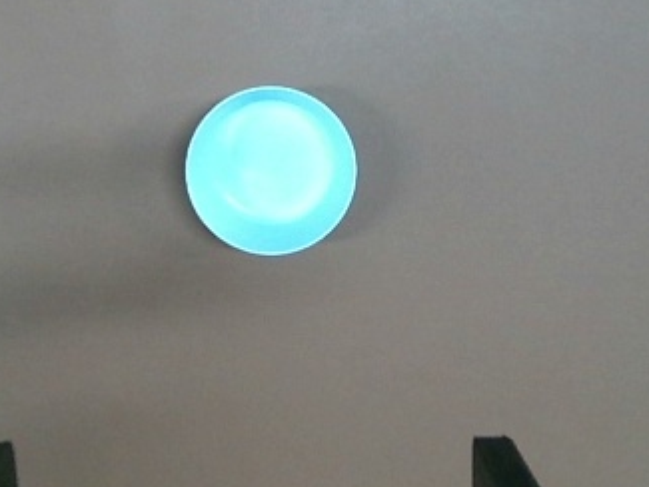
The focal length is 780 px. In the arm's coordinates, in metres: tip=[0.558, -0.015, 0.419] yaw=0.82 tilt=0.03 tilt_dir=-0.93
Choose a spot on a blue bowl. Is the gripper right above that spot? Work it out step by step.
Blue bowl: pixel (272, 162)
Where the gripper would land: (280, 165)
Gap right in the picture ~ -0.006 m
Gap up in the picture ~ 0.002 m
Picture right, in the arm's axes = (cos(yaw), sin(yaw)) = (cos(0.82), sin(0.82)) = (0.682, 0.731)
Picture up, in the arm's axes = (-sin(yaw), cos(yaw)) = (-0.731, 0.682)
Move = gap right * picture right + gap up * picture up = -0.006 * (0.682, 0.731) + 0.002 * (-0.731, 0.682) = (-0.006, -0.003) m
Target = tip + move = (0.558, -0.015) + (-0.006, -0.003) = (0.552, -0.018) m
Length of the move = sqrt((-0.006)**2 + (-0.003)**2) = 0.007 m
Lined up (within 0.02 m)? 0.007 < 0.02, so yes
